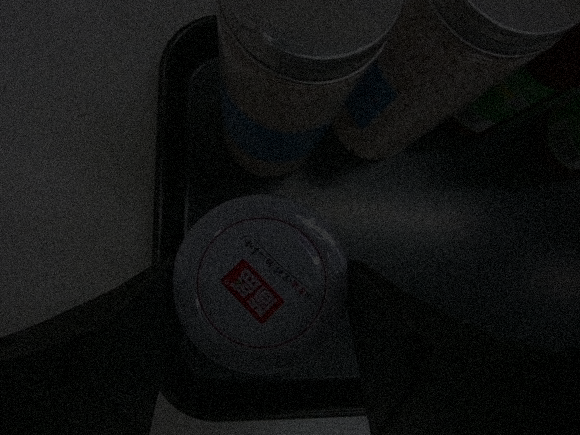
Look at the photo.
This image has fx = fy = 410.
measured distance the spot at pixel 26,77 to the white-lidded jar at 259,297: 8.9 in
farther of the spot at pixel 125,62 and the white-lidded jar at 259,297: The spot at pixel 125,62
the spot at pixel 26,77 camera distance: 9.8 in
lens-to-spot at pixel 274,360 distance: 5.3 in
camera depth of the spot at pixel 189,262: 5.4 in
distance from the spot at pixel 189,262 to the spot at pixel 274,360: 1.7 in
